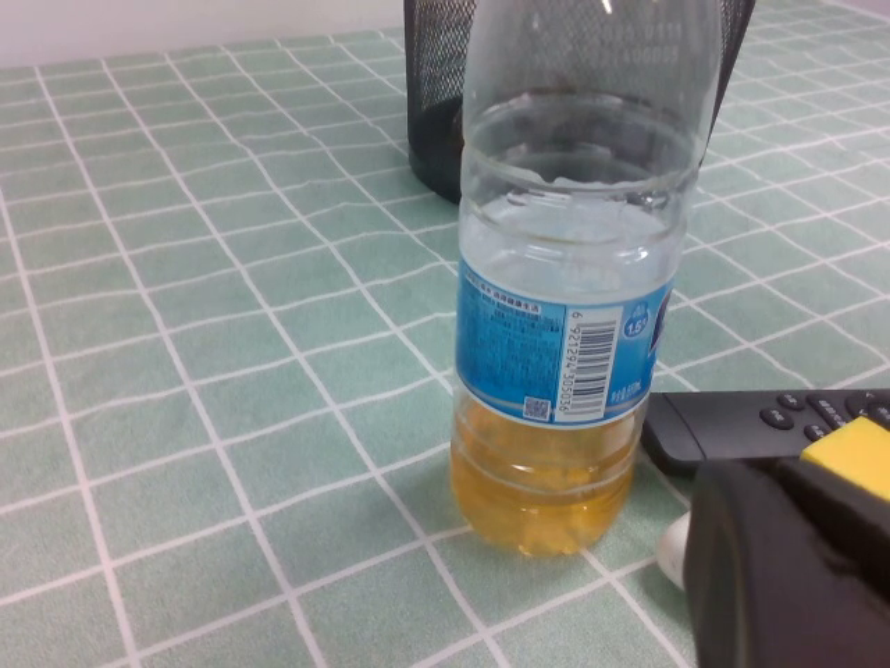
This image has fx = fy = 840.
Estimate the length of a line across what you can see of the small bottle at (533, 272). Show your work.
Physical size ≈ 5.8 cm
Endpoints: (459, 268), (672, 280)
Size in the image = √((672 - 459)² + (280 - 268)²) = 213 px
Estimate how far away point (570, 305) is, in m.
0.221
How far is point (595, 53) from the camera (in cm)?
19.4
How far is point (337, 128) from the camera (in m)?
0.569
